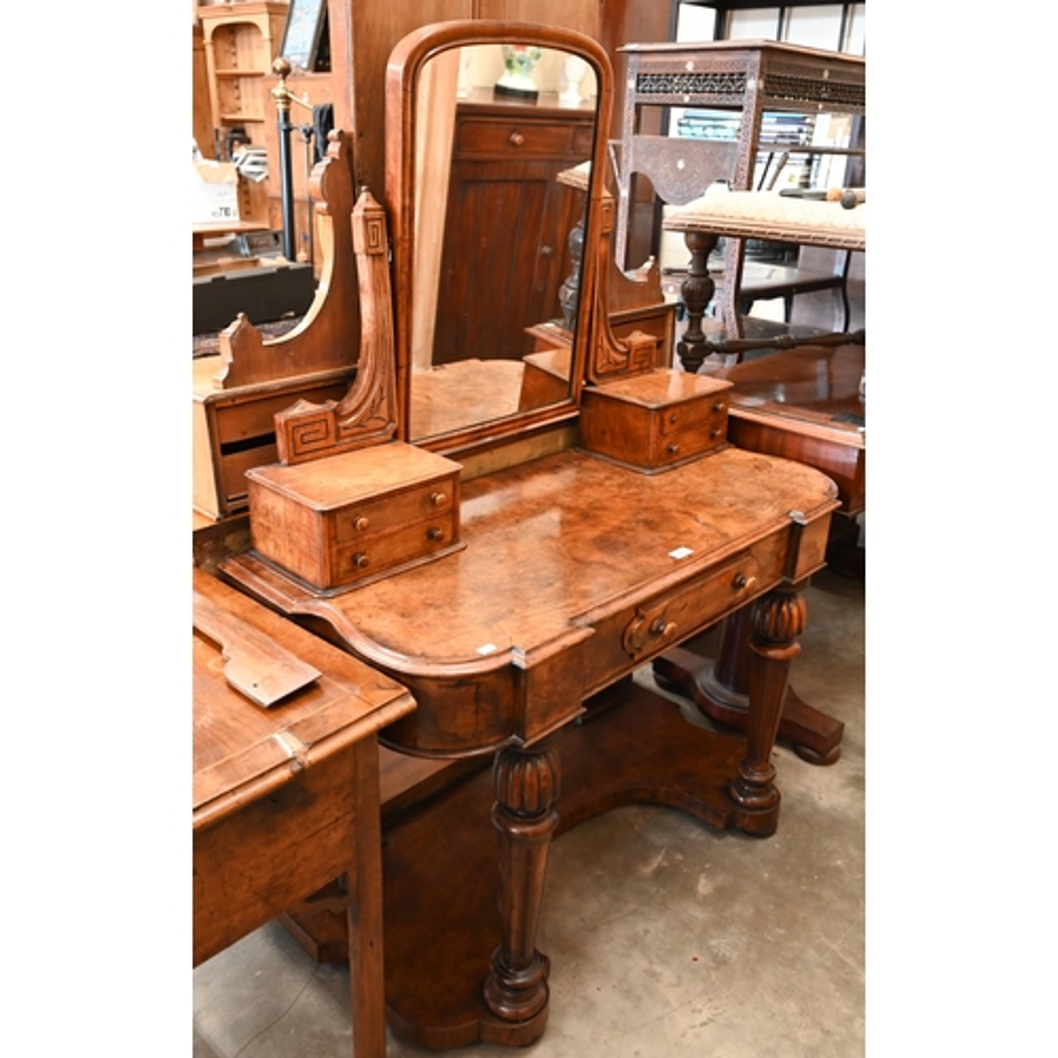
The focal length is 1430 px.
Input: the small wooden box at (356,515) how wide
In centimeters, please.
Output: 19.6 cm
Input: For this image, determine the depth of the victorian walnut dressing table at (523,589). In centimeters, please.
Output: 218.7 cm
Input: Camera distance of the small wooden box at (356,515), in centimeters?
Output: 212.2 cm
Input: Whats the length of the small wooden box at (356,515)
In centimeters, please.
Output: 31.6 cm
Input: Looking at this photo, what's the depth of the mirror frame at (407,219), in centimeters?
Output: 221.2 cm
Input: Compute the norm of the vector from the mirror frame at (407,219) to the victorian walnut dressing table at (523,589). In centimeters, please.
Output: 59.8 cm
